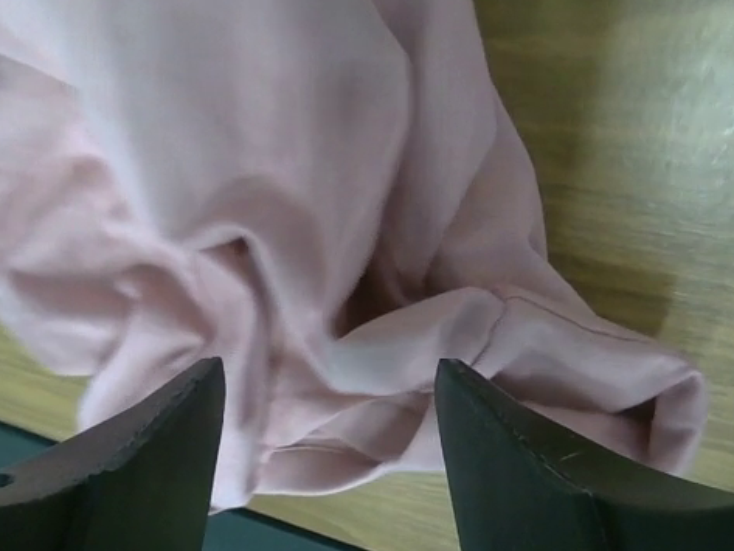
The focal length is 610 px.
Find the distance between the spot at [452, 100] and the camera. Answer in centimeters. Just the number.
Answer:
15.6
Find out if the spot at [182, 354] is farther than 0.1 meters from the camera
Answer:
yes
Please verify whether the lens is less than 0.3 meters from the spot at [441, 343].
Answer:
yes
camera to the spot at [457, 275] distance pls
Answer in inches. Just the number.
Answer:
7.1
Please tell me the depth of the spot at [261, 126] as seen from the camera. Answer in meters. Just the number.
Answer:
0.160
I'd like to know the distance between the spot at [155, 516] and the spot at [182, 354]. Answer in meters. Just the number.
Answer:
0.124
